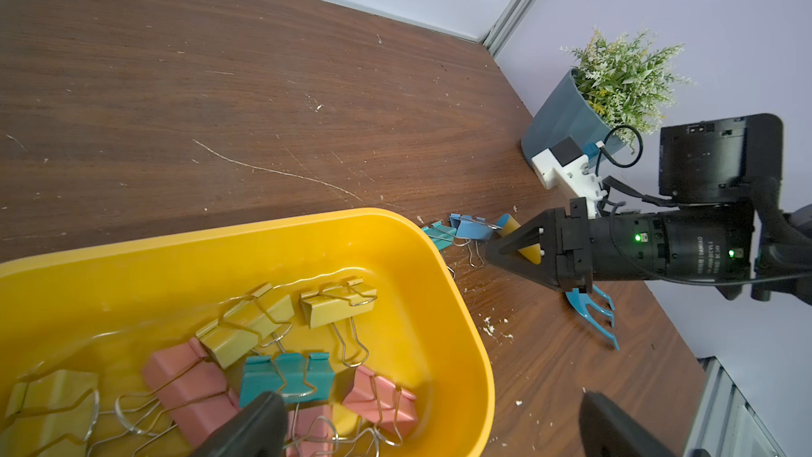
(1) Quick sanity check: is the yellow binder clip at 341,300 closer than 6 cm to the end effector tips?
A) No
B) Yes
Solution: A
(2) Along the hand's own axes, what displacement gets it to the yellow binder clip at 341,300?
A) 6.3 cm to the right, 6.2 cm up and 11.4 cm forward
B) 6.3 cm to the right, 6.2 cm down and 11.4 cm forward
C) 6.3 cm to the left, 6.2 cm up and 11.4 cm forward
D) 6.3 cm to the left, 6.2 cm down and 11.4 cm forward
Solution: D
